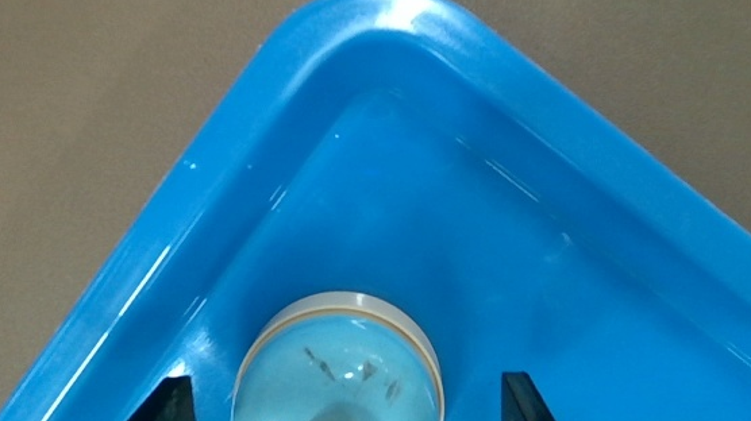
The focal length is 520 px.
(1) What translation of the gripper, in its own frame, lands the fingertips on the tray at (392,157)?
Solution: right by 0.014 m, up by 0.071 m, forward by 0.008 m
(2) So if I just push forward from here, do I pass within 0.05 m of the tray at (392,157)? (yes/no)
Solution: no
